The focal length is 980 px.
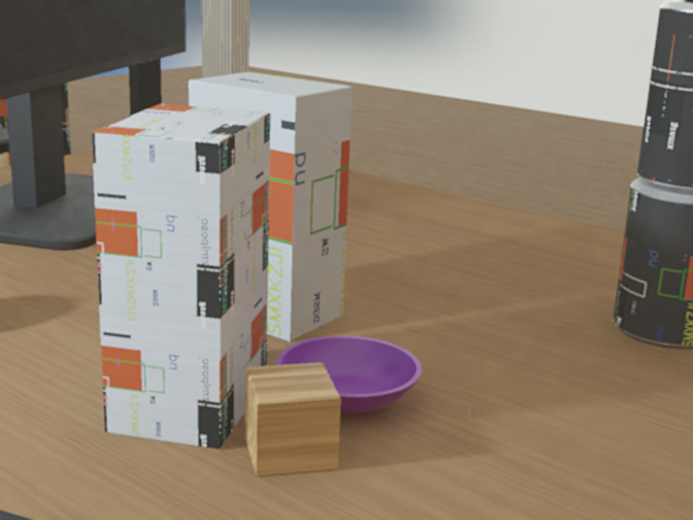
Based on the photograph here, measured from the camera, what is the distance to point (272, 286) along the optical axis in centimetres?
67.2

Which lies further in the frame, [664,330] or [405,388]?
[664,330]

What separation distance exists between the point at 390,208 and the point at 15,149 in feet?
1.220

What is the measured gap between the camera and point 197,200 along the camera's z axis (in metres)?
0.490

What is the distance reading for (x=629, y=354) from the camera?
26.76 inches

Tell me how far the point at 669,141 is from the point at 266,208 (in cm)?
27.7

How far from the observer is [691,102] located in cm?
64.2

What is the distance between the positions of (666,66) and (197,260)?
13.63 inches

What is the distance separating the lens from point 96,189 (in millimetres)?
499

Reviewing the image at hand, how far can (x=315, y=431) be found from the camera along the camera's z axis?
506mm

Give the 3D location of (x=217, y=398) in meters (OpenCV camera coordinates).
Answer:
(-0.069, 0.074, 0.522)

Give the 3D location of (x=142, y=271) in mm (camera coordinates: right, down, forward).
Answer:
(-106, 6, 508)

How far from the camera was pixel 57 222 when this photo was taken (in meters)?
0.887

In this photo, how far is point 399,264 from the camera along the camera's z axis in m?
0.843

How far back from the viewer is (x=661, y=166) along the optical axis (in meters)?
0.664

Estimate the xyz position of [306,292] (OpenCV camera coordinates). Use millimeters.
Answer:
(-27, 22, 679)

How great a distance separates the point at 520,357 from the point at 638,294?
0.324 feet

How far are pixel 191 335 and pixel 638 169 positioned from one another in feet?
1.146

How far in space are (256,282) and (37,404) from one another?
5.82 inches
